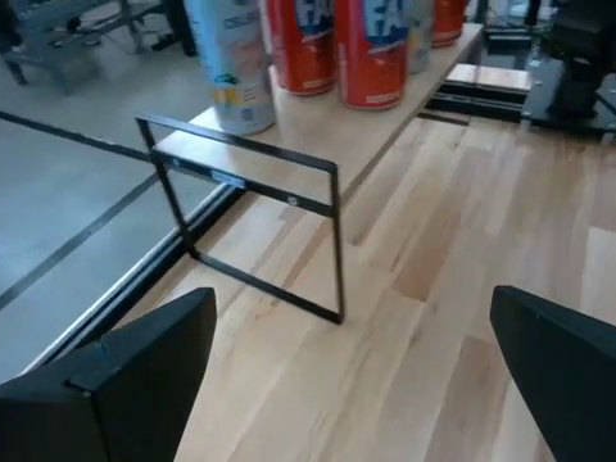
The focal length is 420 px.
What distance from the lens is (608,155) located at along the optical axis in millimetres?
544

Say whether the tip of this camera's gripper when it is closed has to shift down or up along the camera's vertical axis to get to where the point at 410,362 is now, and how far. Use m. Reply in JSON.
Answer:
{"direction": "down", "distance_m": 0.097}

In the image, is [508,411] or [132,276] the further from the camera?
[132,276]

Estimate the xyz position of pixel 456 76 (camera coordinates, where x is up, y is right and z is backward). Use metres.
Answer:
(0.271, 0.260, -0.721)

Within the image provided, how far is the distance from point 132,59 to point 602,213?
3.81 m

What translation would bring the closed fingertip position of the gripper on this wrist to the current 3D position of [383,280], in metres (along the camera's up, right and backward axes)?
(-0.032, 0.066, -0.326)

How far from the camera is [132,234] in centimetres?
186.0

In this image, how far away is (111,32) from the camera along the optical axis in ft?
11.92

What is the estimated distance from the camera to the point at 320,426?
33.3 cm

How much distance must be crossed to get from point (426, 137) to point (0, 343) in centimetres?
164.3

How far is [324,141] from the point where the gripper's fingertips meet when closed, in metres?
0.28

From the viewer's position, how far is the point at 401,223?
49.4 centimetres

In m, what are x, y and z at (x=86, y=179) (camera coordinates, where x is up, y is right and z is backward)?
(0.275, -1.172, -2.228)

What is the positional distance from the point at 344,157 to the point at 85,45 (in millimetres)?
3850

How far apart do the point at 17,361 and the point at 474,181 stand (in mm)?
1596

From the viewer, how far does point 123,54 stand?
360.2cm

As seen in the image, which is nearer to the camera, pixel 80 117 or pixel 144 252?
pixel 144 252

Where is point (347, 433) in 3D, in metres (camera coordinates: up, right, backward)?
(-0.161, 0.031, -0.327)

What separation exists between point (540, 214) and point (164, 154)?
0.42 meters

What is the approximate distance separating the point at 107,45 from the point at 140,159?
1.98 metres

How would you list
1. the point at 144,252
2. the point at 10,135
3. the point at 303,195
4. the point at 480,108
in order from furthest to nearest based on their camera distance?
the point at 10,135, the point at 144,252, the point at 480,108, the point at 303,195

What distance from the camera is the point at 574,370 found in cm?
7.5

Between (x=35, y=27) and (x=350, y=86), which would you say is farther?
(x=35, y=27)

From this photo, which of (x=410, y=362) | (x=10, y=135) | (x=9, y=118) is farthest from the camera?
(x=9, y=118)

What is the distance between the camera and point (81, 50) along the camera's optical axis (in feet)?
11.34

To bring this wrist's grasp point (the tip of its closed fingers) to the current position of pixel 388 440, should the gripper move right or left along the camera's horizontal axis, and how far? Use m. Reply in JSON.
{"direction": "right", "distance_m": 0.049}

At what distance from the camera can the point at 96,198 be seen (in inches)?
82.26
